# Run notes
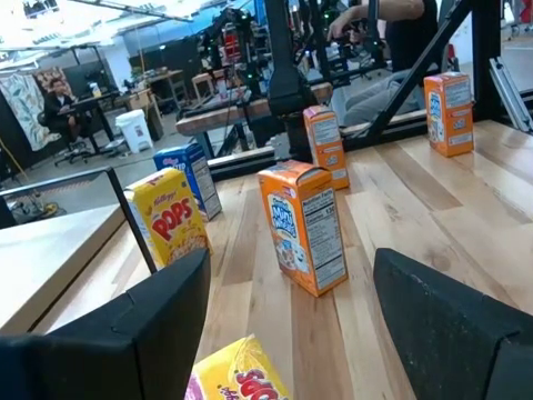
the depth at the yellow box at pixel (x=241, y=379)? 0.137 m.
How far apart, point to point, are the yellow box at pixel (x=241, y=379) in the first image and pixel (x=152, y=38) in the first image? 4.875 m.
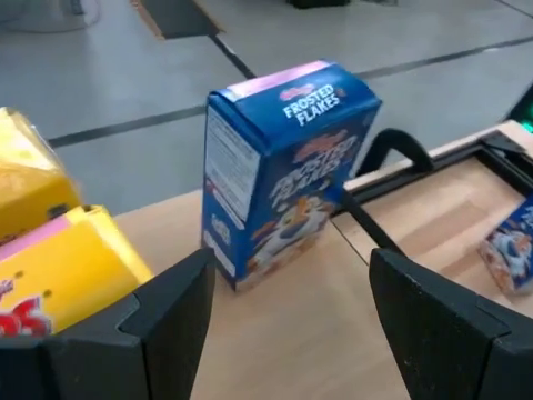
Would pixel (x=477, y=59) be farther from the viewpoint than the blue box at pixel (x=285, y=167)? Yes.
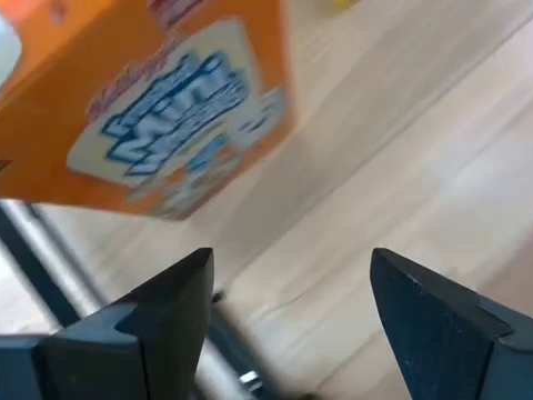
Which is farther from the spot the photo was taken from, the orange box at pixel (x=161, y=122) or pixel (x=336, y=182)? Pixel (x=336, y=182).
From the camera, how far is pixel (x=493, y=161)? 0.298 m.
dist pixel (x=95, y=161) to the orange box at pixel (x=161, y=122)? 0.018 m.
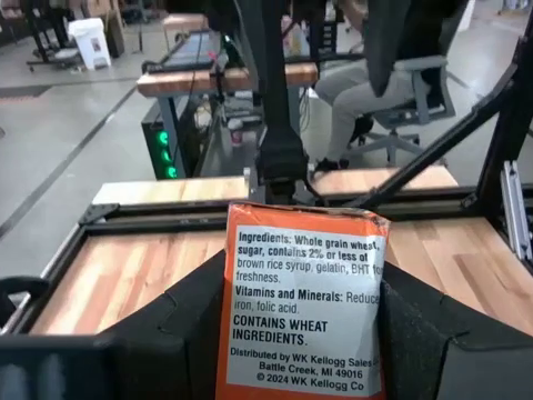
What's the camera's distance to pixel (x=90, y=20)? 5.194 m.
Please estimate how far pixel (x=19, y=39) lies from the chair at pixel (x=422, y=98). 6.397 m.
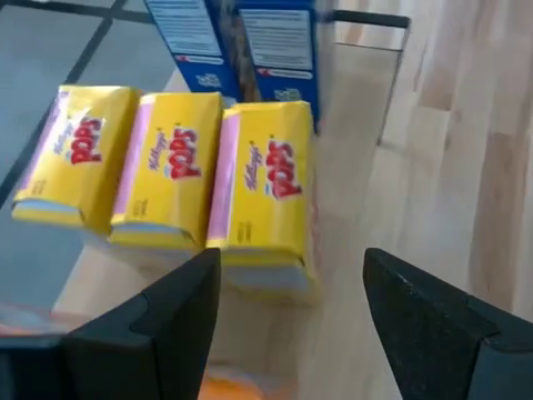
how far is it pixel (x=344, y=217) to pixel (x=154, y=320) 0.209 m.
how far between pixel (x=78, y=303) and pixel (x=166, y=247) 0.161 m.
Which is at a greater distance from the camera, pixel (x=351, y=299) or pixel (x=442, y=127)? Pixel (x=442, y=127).
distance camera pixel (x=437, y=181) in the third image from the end 0.302 m.
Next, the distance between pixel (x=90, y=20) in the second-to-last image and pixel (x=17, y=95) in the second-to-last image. 1.507 m.
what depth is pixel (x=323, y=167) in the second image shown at 0.177 m.
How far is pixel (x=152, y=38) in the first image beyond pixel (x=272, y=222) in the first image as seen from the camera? 3.968 m.
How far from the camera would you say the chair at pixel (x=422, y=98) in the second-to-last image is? 2.088 m.
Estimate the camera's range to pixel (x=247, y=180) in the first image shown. 0.738 m.
